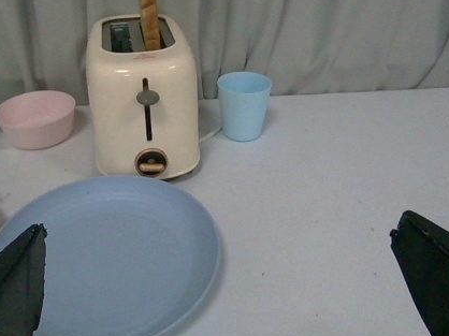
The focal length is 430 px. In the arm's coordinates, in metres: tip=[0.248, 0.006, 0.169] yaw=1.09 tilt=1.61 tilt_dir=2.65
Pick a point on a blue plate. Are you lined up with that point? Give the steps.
Blue plate: pixel (109, 260)
Where the gripper would land if lowered vertically: below the image
Offset right in the image ~ -0.076 m
Offset up in the image ~ 0.245 m
Image right, in the arm's axes = (cos(yaw), sin(yaw)) = (cos(1.09), sin(1.09)) = (0.462, 0.887)
Image up, in the arm's axes = (-sin(yaw), cos(yaw)) = (-0.887, 0.462)
Move = offset right * image right + offset up * image up = -0.076 * (0.462, 0.887) + 0.245 * (-0.887, 0.462) = (-0.252, 0.046) m
New position = tip + move = (0.248, 0.006) + (-0.252, 0.046) = (-0.004, 0.052) m
Length of the move = sqrt((-0.252)**2 + 0.046**2) = 0.256 m
Lined up (within 0.02 m)? 0.256 >= 0.02, so no
